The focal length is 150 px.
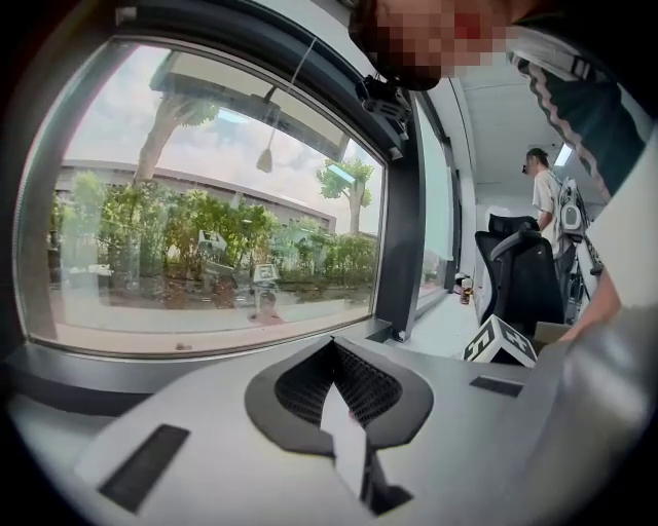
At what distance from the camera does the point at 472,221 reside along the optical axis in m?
1.96

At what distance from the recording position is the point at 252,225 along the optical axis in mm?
253

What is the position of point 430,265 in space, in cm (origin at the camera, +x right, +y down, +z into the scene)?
(71.7, 2.9, 99.2)

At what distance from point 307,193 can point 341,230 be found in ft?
0.42

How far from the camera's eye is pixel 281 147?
261 millimetres

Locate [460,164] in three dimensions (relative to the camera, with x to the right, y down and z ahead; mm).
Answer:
(2286, -1699, 1973)

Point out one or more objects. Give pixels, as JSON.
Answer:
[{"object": "rail", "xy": [153, 366]}]

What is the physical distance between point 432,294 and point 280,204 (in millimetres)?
1275

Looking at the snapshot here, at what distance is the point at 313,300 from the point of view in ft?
1.17

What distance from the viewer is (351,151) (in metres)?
0.39

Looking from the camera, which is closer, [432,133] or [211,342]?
[211,342]

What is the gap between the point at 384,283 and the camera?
49.6cm

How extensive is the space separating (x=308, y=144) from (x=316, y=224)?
0.615ft

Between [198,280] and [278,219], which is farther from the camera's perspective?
[278,219]

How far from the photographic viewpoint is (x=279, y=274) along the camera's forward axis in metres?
0.30

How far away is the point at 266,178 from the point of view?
25.5 centimetres

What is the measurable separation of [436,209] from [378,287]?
3.190 feet

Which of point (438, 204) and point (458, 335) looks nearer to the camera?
point (458, 335)
